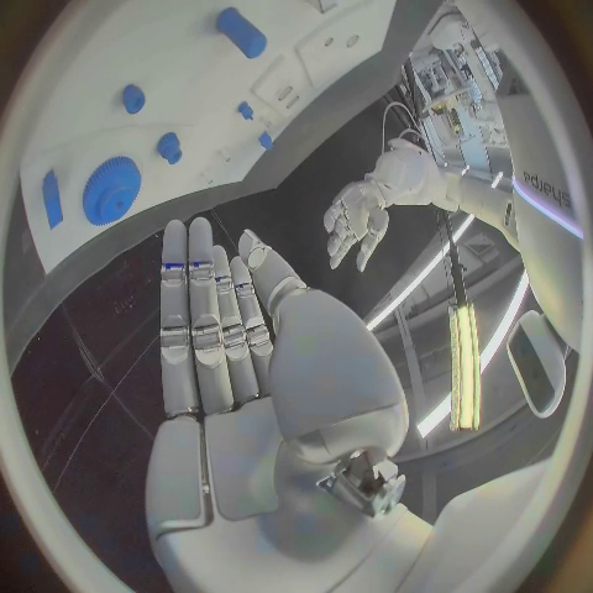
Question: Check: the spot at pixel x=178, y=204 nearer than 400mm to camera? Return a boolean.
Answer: true

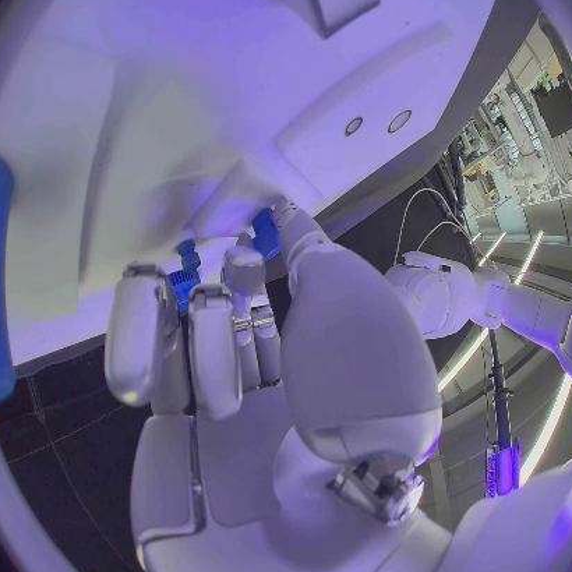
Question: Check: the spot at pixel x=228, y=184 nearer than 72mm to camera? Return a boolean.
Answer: false

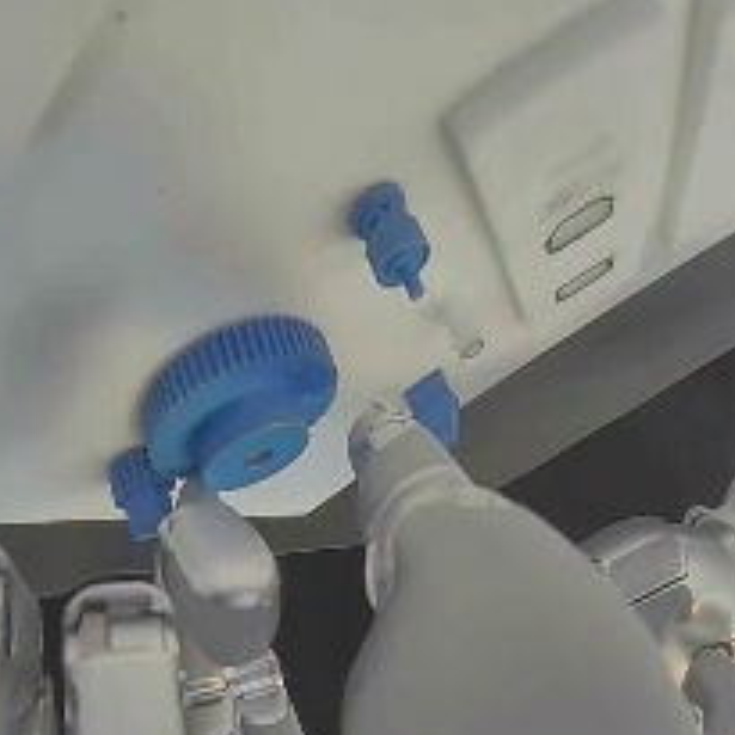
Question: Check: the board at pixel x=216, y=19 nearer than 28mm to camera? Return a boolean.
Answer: false

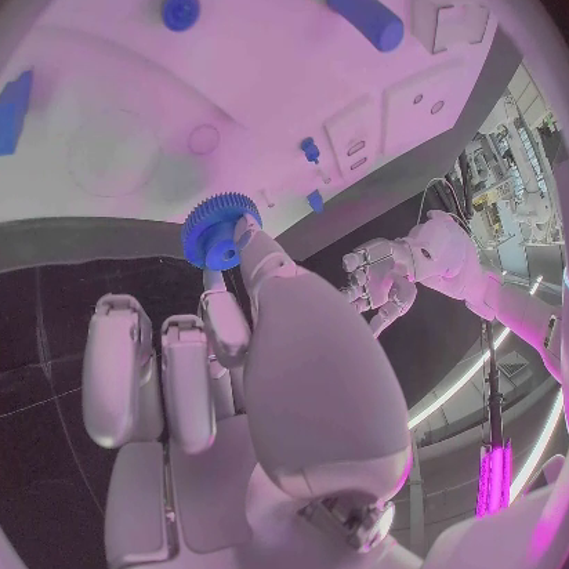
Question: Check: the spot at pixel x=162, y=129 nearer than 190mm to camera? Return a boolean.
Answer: true

